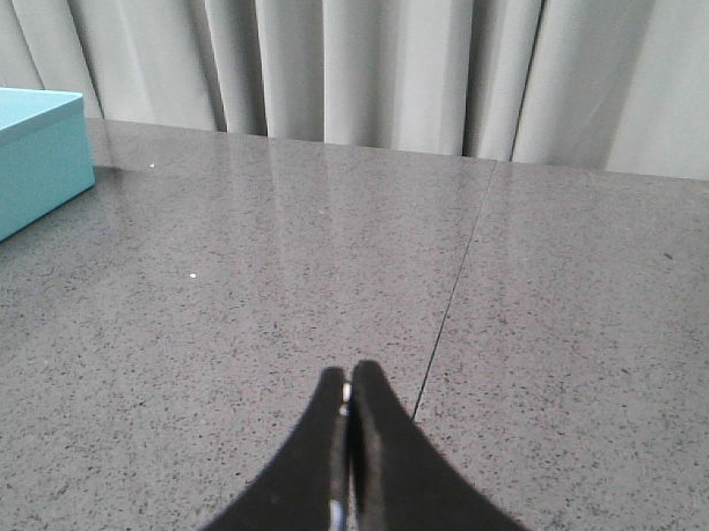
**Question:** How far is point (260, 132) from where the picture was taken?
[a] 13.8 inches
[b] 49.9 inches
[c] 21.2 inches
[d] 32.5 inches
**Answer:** [d]

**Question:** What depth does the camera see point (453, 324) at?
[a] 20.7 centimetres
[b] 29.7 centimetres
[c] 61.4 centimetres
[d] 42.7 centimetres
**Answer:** [d]

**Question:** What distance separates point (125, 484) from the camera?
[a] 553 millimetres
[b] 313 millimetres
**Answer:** [b]

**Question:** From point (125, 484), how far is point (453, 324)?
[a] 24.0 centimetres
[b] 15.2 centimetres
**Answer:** [a]

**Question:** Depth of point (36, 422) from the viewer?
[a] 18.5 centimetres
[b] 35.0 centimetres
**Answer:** [b]

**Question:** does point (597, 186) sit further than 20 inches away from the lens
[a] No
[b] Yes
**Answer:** [b]

